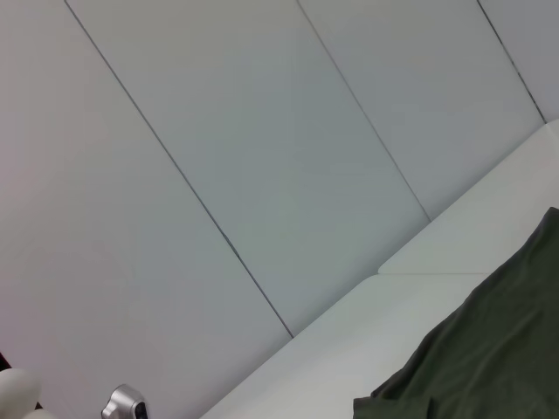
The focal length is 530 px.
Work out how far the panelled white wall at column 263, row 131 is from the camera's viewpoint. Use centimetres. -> 100.6 cm
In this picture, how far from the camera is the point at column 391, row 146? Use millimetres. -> 1101 mm
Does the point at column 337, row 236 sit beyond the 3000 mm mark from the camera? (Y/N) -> N
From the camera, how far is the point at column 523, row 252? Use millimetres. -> 718 mm
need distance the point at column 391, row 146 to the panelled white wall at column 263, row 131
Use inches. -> 11.0 in
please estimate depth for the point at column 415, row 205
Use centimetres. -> 110.6 cm
